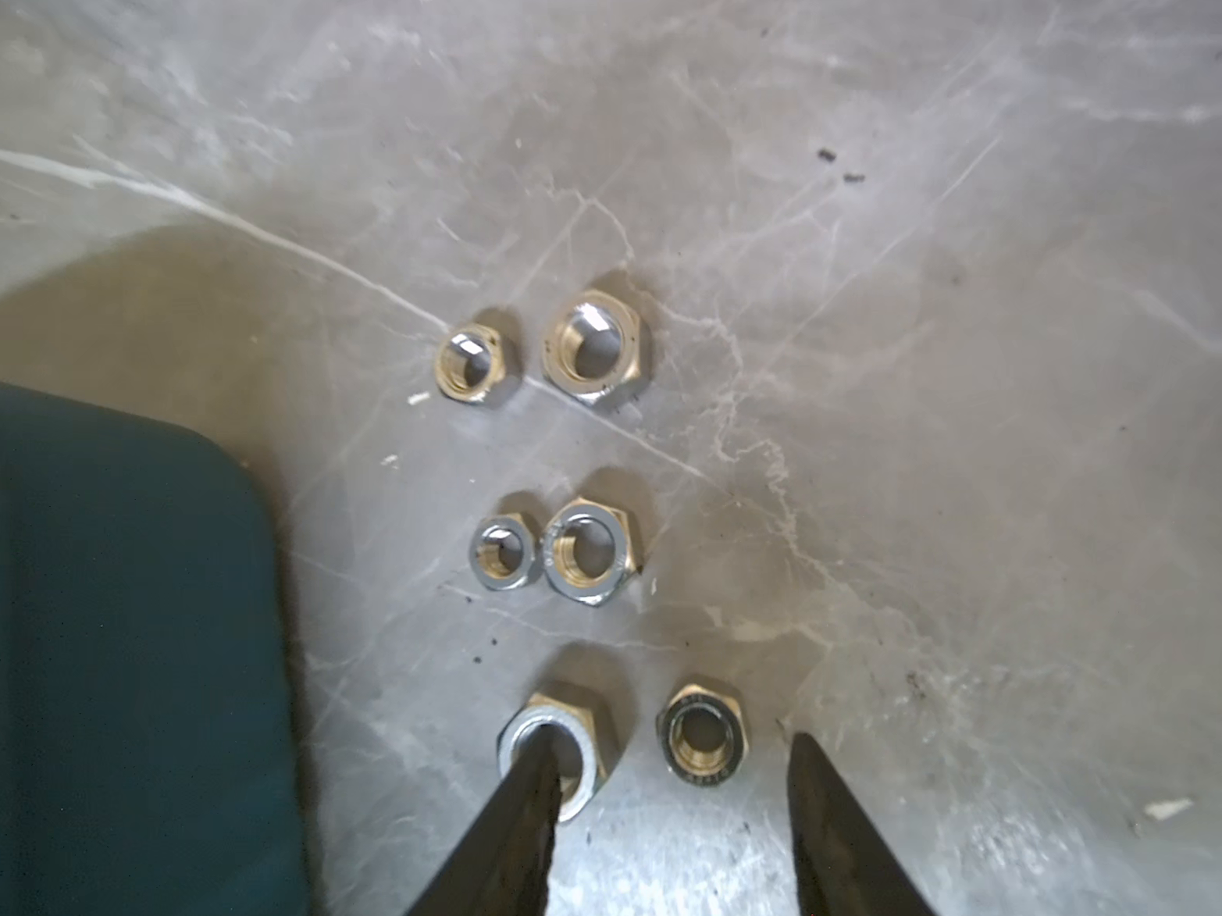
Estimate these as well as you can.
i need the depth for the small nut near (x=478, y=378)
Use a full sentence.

Along the camera's viewing axis, the small nut near (x=478, y=378) is 14.1 centimetres out.

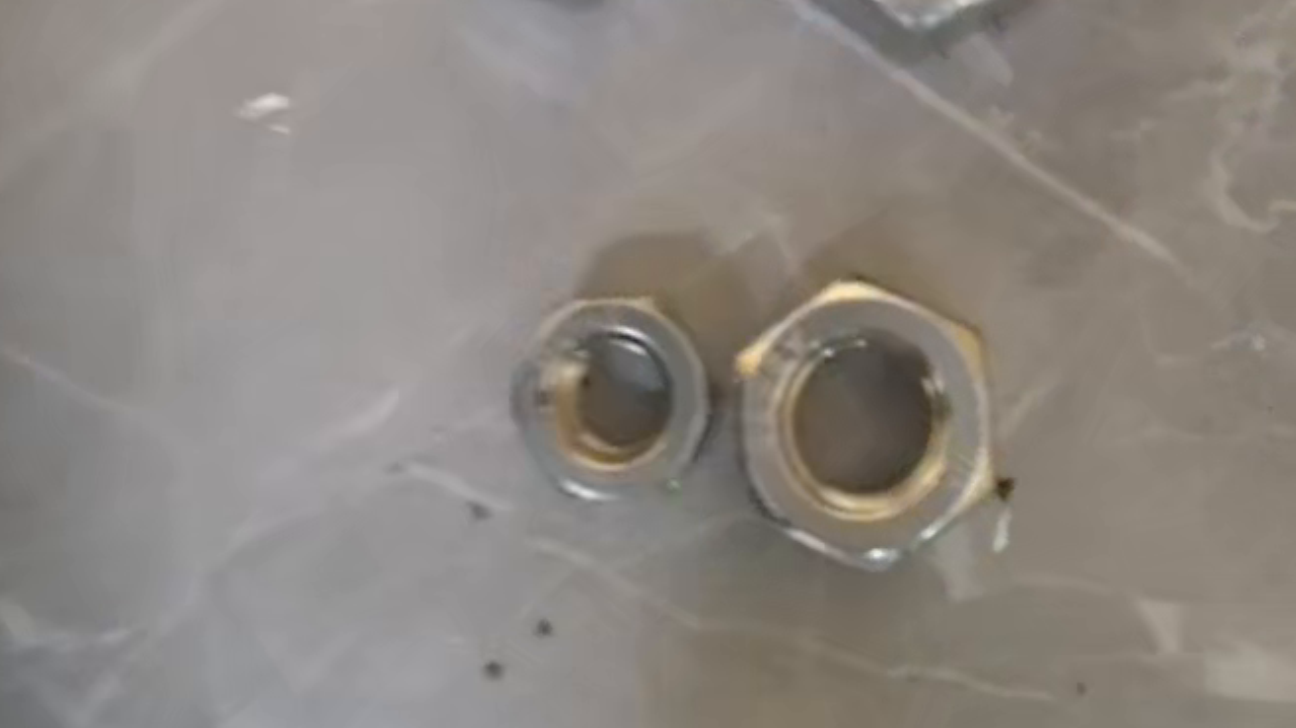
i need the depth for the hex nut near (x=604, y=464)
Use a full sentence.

Along the camera's viewing axis, the hex nut near (x=604, y=464) is 12.0 centimetres out.

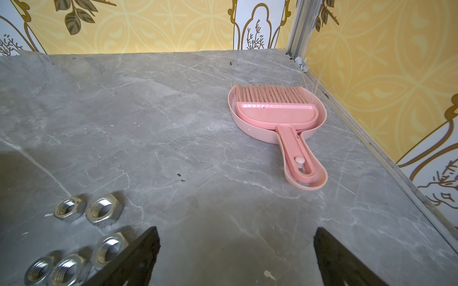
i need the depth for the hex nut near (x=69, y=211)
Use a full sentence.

Along the camera's viewing axis, the hex nut near (x=69, y=211) is 15.4 centimetres out.

